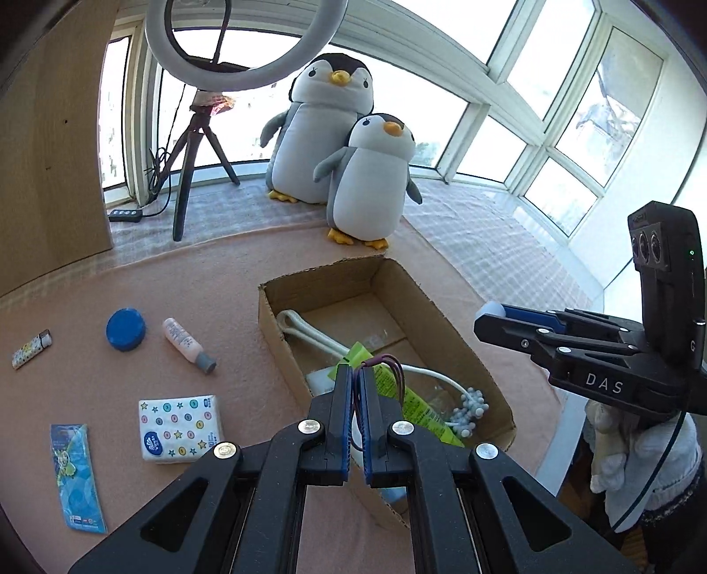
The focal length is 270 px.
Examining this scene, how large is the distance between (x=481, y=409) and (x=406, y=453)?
20.5cm

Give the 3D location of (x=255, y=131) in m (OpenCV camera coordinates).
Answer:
(-0.199, -0.338, 0.439)

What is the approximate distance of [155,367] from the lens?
0.215 metres

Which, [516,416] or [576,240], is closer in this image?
[516,416]

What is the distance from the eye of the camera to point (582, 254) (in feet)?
3.507

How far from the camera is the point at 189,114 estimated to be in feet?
1.004

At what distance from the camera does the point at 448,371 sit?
0.297m

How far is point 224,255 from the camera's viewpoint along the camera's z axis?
33.6 centimetres

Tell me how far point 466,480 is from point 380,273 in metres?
0.300

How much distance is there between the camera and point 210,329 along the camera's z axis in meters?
0.264

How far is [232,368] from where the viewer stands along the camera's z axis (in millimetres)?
248

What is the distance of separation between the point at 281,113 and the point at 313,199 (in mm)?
178

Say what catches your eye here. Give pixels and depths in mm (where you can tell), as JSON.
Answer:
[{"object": "ring-light tripod", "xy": [194, 146]}, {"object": "blue lid", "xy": [126, 329], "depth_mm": 212}, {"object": "lighter", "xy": [31, 349]}, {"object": "cylinder", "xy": [491, 307], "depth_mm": 173}, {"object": "white beaded massager", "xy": [468, 406], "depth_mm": 241}, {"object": "blue packet", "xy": [77, 477]}]

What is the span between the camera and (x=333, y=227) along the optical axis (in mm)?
424

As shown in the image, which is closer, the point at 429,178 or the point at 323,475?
the point at 323,475

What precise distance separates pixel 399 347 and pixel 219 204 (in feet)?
1.233

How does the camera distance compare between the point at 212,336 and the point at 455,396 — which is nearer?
the point at 212,336

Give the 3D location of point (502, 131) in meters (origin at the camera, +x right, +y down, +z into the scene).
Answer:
(0.634, -0.733, 0.875)
